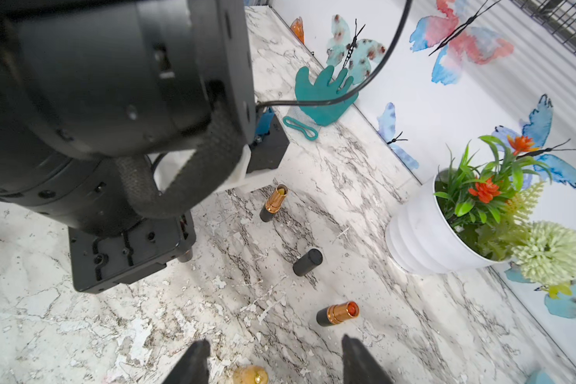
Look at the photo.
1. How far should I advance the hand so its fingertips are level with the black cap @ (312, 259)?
approximately 7.4 inches
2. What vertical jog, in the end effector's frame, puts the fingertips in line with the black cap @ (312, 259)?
3.9 inches down
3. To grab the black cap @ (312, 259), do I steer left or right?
right
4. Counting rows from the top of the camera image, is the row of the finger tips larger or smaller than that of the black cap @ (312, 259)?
larger
